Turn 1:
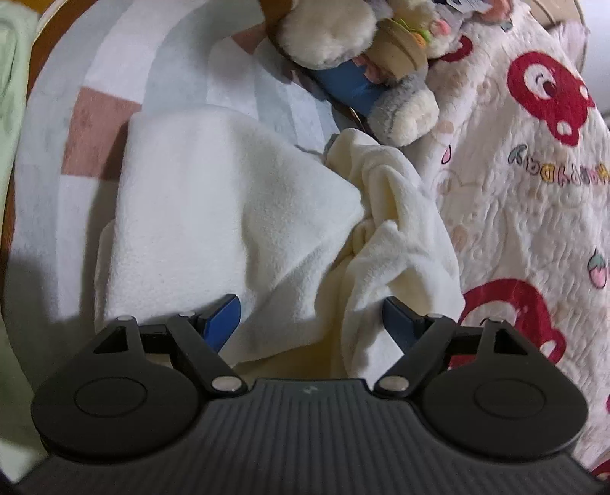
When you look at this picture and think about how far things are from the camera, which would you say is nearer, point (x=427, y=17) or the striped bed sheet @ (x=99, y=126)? striped bed sheet @ (x=99, y=126)
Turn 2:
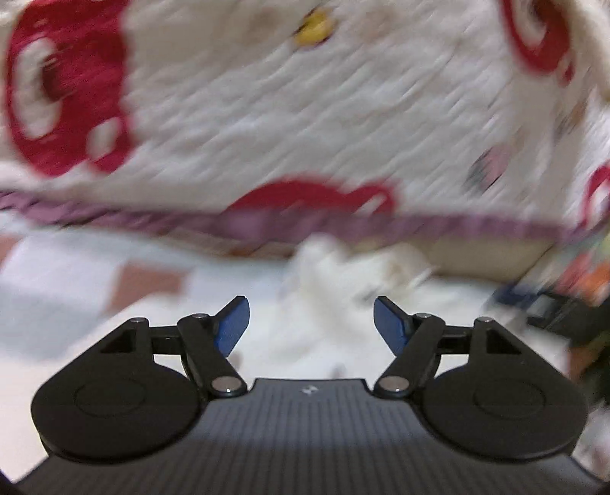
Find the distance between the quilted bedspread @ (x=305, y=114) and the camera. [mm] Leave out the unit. 252
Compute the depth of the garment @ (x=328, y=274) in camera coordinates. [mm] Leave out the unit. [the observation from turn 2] 286
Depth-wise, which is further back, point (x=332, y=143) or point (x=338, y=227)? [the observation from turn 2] point (x=338, y=227)
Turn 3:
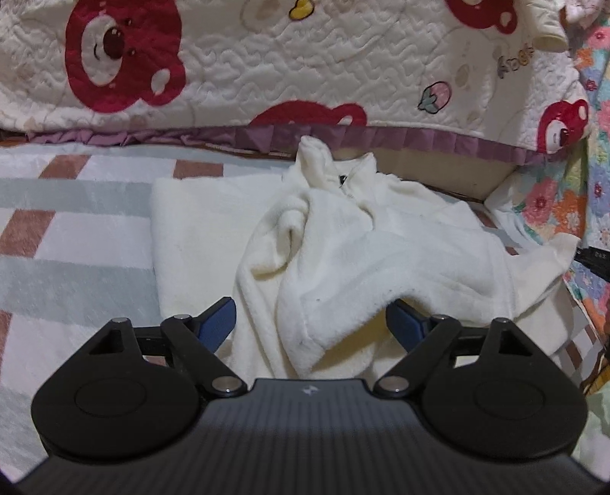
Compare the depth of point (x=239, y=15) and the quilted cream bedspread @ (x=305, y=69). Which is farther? quilted cream bedspread @ (x=305, y=69)
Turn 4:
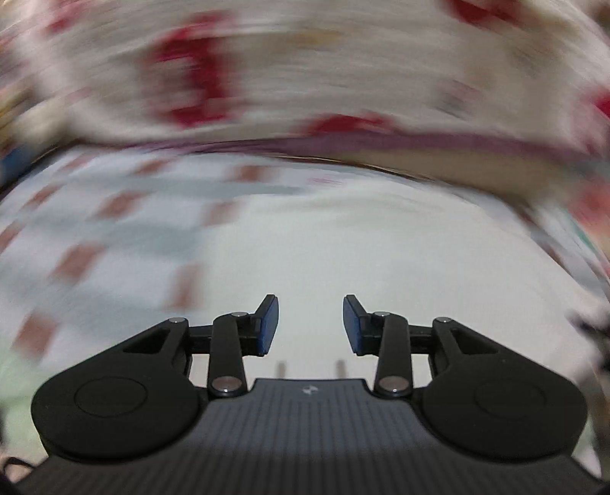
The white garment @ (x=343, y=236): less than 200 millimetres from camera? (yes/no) No
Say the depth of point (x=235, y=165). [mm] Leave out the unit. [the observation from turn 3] 398
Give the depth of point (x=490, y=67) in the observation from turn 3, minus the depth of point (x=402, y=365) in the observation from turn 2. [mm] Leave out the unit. 341
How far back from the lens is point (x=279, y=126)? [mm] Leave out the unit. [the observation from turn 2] 255
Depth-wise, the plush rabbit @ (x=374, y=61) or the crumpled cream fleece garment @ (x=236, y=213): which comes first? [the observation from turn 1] crumpled cream fleece garment
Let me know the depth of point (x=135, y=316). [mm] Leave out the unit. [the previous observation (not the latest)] 189
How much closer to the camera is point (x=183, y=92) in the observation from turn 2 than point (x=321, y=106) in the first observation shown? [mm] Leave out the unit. 203
